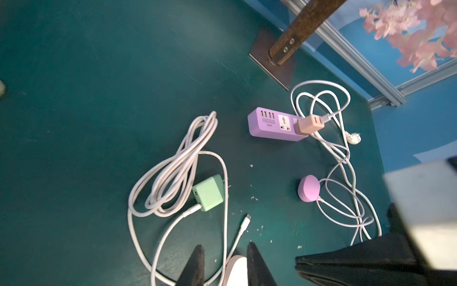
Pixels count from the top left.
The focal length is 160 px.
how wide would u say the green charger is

~0.045 metres

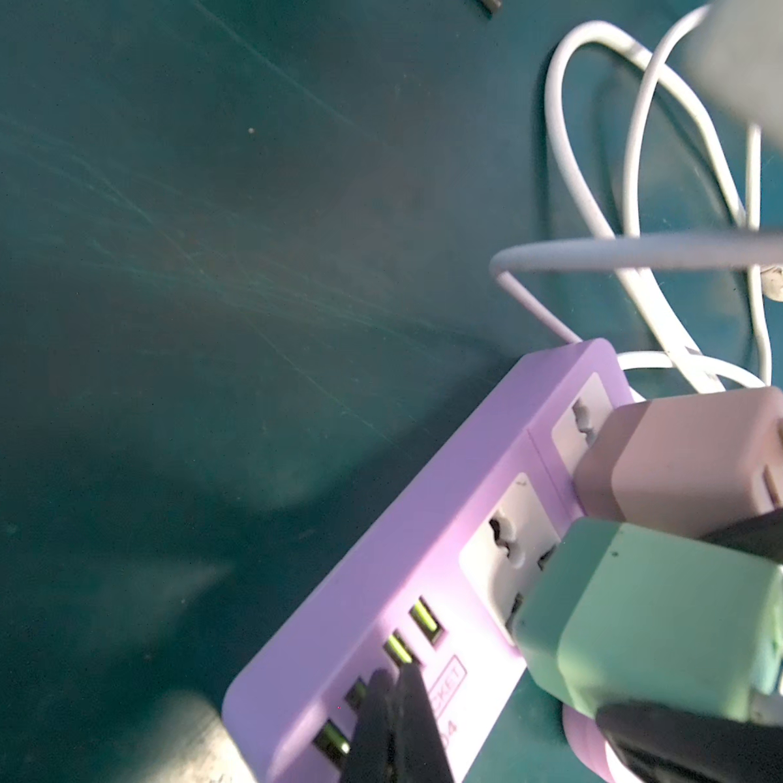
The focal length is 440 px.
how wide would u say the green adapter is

~0.037 metres

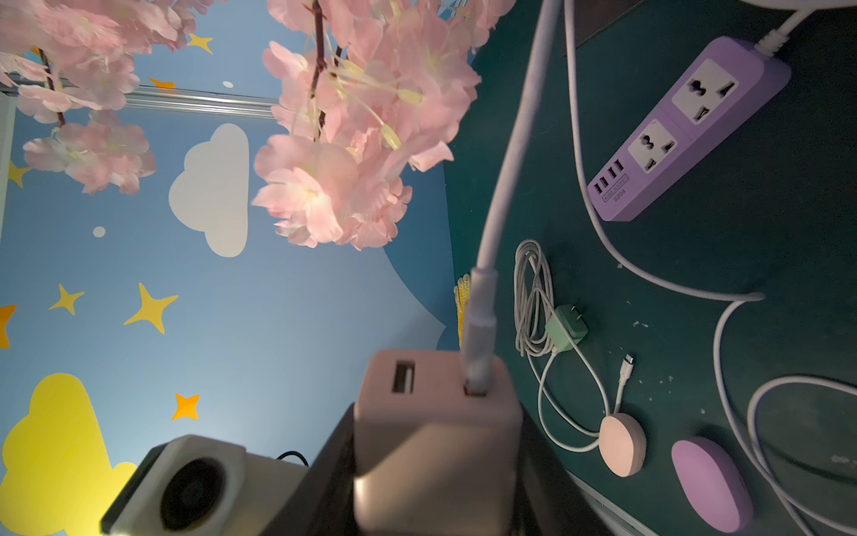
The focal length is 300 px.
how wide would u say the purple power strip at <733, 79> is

~0.057 metres

